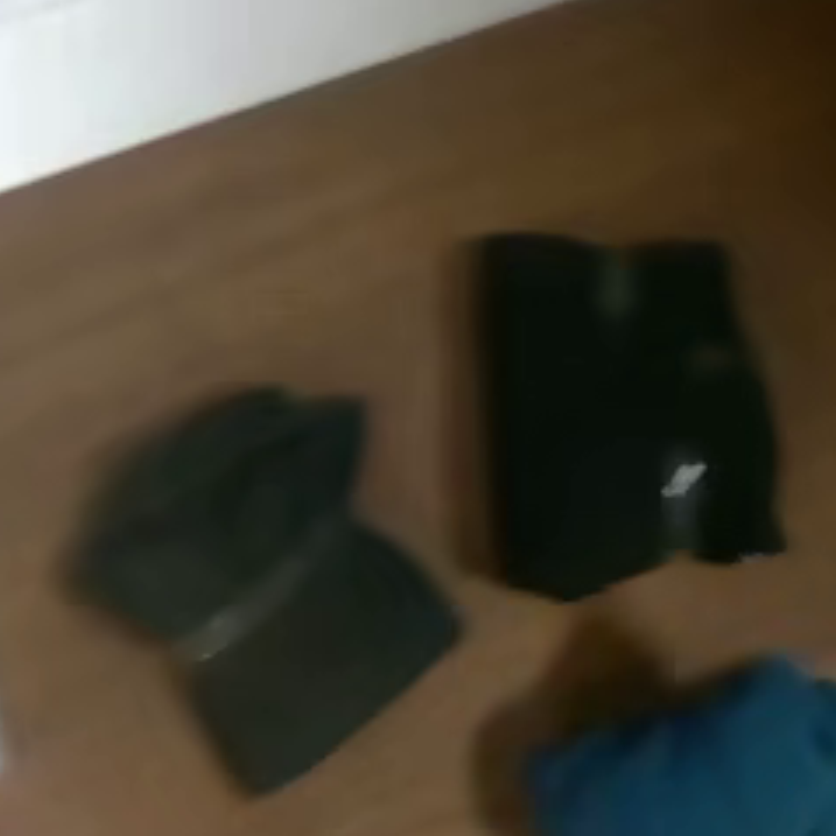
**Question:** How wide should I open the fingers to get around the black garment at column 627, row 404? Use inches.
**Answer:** About 5.0 in

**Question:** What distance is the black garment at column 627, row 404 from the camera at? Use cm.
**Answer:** About 51.2 cm

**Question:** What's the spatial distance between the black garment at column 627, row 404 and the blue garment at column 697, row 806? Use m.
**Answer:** About 0.176 m

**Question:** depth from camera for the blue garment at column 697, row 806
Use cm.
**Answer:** About 40.2 cm

